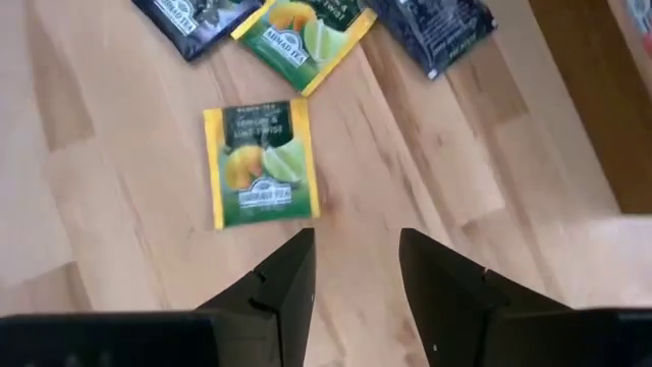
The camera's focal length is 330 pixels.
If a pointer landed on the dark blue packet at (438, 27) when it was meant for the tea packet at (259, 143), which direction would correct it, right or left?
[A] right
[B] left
[B] left
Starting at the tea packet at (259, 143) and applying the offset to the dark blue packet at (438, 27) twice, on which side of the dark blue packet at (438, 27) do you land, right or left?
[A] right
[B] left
[A] right
